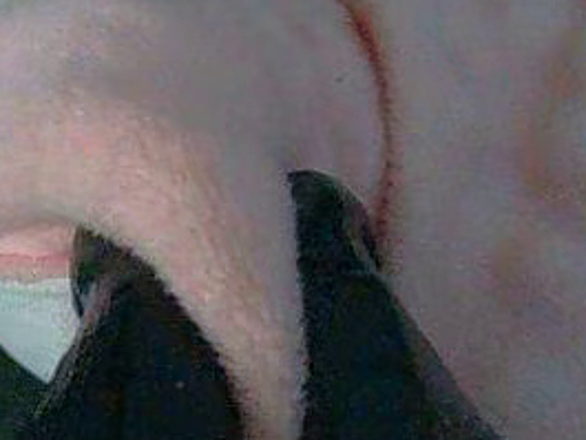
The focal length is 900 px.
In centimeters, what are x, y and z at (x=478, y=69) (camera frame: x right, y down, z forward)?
(2.6, -2.1, 12.9)

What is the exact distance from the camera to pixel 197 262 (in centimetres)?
6.8

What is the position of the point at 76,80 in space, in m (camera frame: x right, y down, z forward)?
(-0.021, -0.013, 0.084)

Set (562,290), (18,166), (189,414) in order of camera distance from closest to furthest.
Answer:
(189,414) < (18,166) < (562,290)

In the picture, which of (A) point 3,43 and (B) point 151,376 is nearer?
(B) point 151,376

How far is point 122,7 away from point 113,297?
43mm

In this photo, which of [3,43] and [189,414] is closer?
[189,414]

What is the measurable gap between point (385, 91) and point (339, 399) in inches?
2.50

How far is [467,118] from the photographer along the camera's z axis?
0.402ft

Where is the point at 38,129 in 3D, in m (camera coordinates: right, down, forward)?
(-0.024, -0.009, 0.082)

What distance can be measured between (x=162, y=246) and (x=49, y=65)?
1.24 inches

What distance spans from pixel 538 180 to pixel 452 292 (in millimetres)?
24

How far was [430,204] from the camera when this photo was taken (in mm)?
111

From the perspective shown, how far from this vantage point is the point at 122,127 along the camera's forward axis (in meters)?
0.074

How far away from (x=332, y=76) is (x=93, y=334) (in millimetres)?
57

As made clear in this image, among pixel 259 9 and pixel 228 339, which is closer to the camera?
pixel 228 339

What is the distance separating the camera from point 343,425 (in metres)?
0.062

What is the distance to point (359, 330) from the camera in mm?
67

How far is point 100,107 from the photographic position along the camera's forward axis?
77 millimetres

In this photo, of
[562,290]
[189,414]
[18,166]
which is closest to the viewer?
[189,414]

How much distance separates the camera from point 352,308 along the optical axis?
0.068m

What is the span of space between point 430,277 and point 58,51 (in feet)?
0.157

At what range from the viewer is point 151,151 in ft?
0.236
